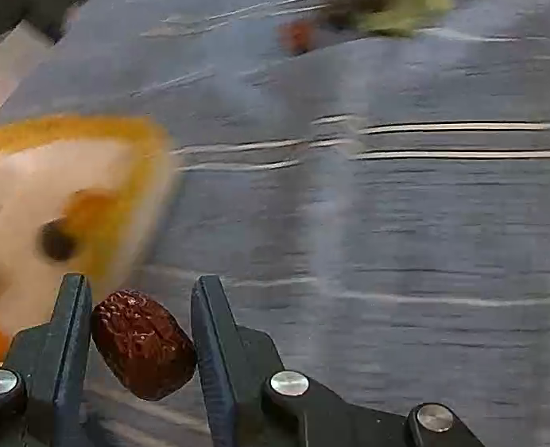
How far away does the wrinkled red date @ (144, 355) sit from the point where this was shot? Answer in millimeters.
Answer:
Somewhere near 103 millimeters.
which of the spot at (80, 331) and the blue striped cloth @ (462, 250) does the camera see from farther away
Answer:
Looks like the blue striped cloth @ (462, 250).
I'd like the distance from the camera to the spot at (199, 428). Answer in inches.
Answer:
7.6 inches or so.
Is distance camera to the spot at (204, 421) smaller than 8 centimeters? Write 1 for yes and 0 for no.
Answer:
0
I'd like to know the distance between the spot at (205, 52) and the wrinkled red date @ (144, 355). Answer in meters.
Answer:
Around 0.300 meters.
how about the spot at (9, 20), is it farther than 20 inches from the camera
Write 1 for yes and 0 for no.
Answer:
1
